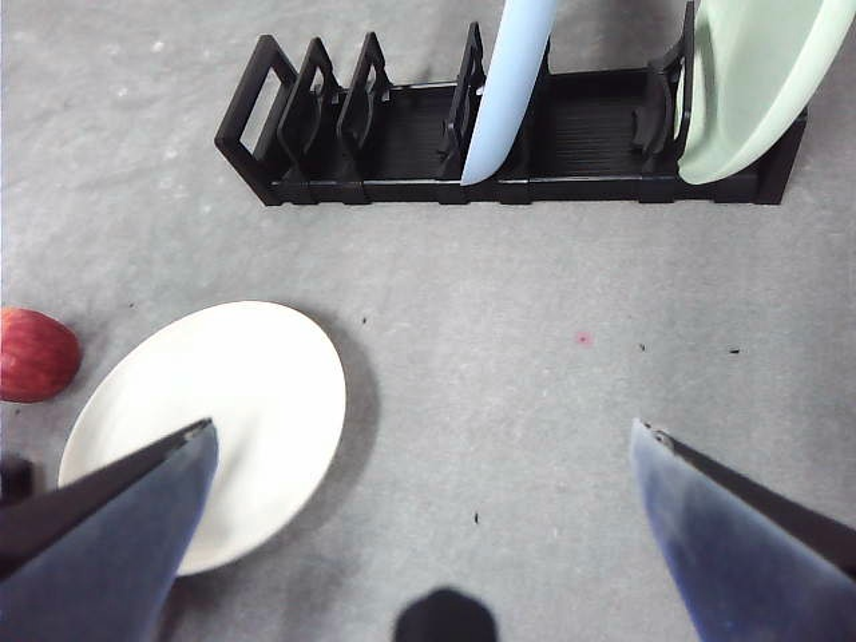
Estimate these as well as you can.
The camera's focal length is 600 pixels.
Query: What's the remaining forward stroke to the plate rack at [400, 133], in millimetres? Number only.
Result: 421
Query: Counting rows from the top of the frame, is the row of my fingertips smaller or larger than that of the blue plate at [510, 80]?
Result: Larger.
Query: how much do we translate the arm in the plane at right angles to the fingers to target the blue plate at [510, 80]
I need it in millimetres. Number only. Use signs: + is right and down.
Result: [39, -74]
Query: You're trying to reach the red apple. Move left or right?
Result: left
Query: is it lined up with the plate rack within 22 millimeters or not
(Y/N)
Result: N.
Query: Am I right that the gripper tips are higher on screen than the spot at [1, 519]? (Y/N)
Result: Y.
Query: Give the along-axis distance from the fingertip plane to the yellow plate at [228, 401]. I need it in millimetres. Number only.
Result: 272
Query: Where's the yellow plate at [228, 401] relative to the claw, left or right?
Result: left
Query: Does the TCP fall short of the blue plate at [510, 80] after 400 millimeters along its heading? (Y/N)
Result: N.
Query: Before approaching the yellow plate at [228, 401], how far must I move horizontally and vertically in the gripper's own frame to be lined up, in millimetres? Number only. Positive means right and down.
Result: [-152, 142]
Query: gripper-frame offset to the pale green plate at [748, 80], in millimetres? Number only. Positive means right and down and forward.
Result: [195, -74, 293]
